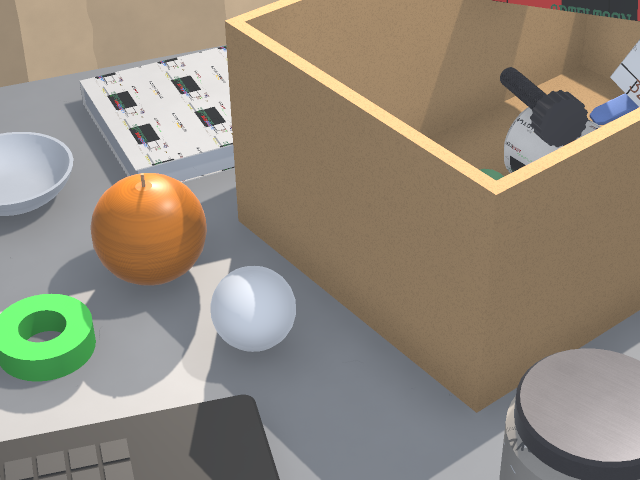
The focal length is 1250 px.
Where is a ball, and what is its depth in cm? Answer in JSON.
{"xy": [253, 308], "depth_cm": 80.0}
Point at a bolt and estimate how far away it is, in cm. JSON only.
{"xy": [548, 111], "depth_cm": 88.9}
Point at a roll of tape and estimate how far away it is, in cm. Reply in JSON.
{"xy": [50, 352], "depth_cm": 81.2}
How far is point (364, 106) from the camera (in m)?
0.76
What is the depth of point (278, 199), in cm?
88.7
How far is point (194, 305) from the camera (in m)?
0.88
